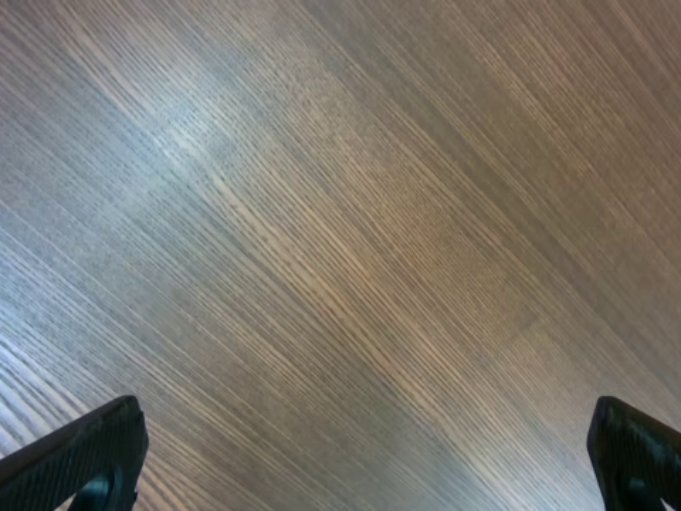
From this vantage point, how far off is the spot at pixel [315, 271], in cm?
26.5 cm or so.
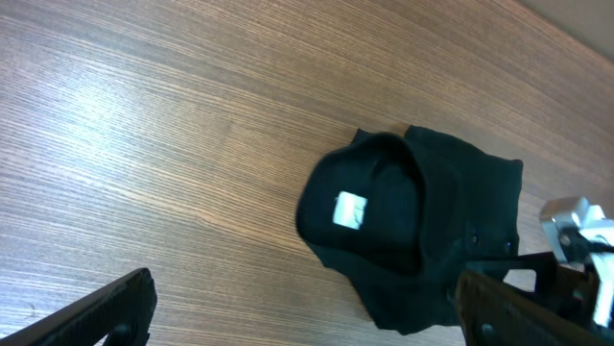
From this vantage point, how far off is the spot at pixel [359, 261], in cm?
31.1 cm or so.
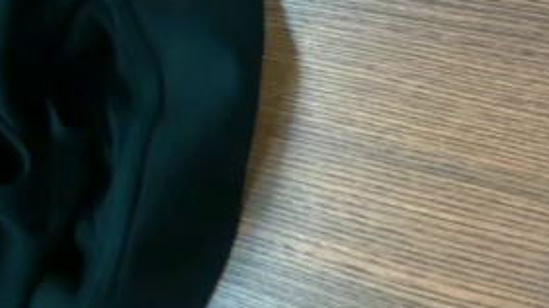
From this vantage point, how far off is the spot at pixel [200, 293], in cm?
28.7 cm or so.
